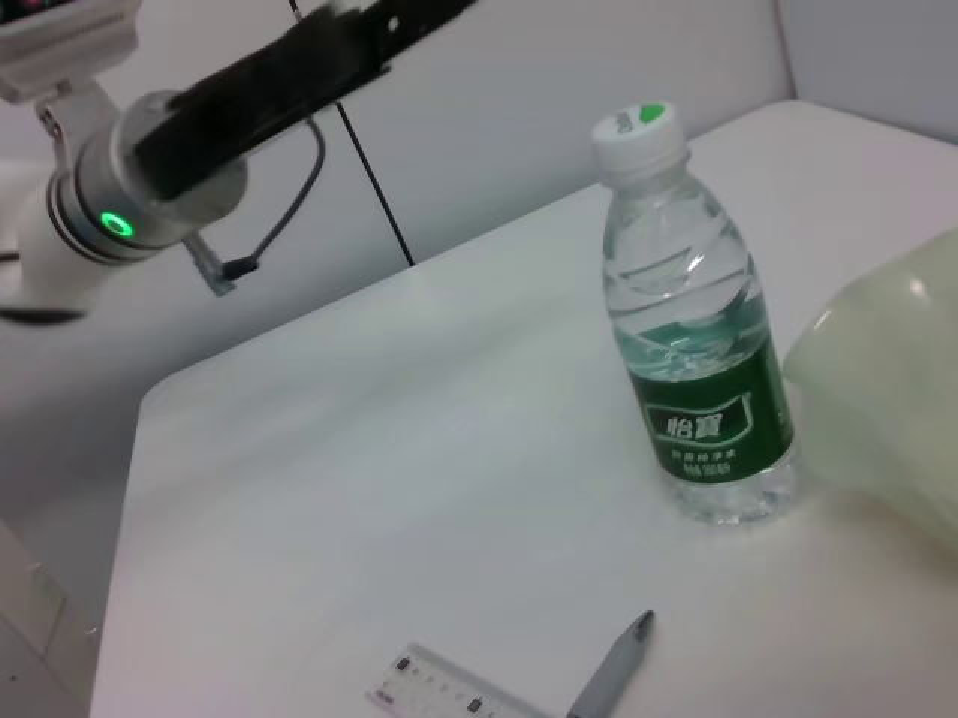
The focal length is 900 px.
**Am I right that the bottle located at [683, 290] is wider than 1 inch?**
Yep.

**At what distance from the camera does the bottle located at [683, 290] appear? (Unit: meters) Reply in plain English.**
Along the camera's viewing axis, the bottle located at [683, 290] is 0.333 meters out.

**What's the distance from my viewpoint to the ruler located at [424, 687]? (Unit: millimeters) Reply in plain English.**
Seen from the camera, the ruler located at [424, 687] lies at a depth of 374 millimeters.

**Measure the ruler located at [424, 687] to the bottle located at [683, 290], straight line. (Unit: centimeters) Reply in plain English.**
The direct distance between the ruler located at [424, 687] and the bottle located at [683, 290] works out to 19.2 centimeters.

